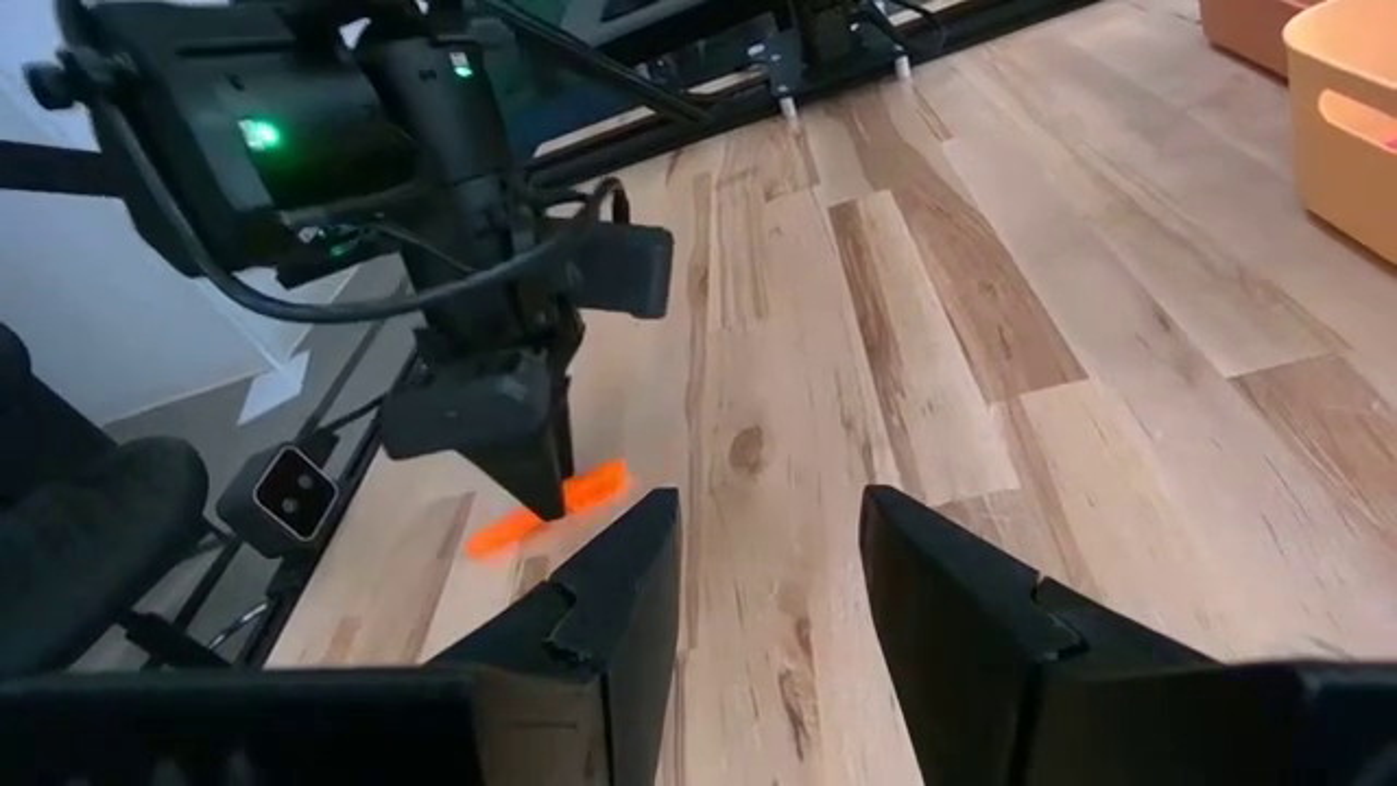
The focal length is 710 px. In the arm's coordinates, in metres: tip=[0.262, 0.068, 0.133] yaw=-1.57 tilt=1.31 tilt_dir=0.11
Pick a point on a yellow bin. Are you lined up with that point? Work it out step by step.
Yellow bin: pixel (1336, 118)
Spot straight below the gripper: below the image
Offset right in the image: about 0.221 m
Offset up in the image: about 0.215 m
Image right, in the arm's axes = (cos(yaw), sin(yaw)) = (cos(-1.57), sin(-1.57)) = (0.001, -1.000)
Image up, in the arm's axes = (-sin(yaw), cos(yaw)) = (1.000, 0.001)
Move = offset right * image right + offset up * image up = 0.221 * (0.001, -1.000) + 0.215 * (1.000, 0.001) = (0.215, -0.221) m
Goal = tip + move = (0.262, 0.068) + (0.215, -0.221) = (0.477, -0.153) m
Length of the move = sqrt(0.215^2 + (-0.221)^2) = 0.308 m
Lined up (within 0.02 m)? 0.308 >= 0.02, so no
